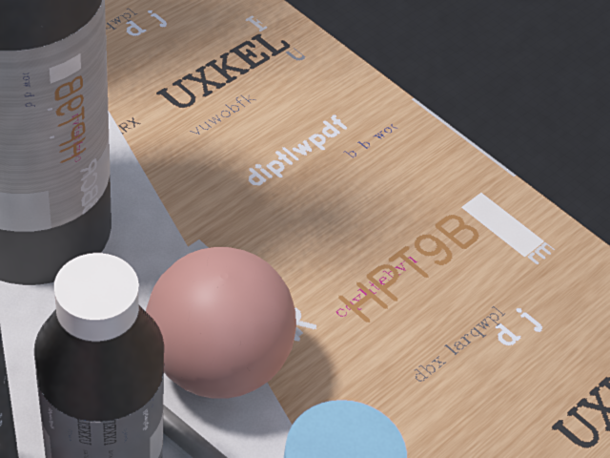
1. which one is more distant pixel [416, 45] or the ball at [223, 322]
pixel [416, 45]
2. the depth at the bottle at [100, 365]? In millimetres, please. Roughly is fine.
488 millimeters
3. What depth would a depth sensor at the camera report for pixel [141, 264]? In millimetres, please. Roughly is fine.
651 millimeters
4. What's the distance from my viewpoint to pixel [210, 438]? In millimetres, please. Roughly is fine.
592 millimeters
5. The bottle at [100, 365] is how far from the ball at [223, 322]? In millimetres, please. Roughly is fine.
82 millimeters
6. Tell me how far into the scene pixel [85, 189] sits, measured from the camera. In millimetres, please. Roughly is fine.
605 millimeters
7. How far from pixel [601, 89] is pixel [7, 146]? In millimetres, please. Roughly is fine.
1527 millimeters
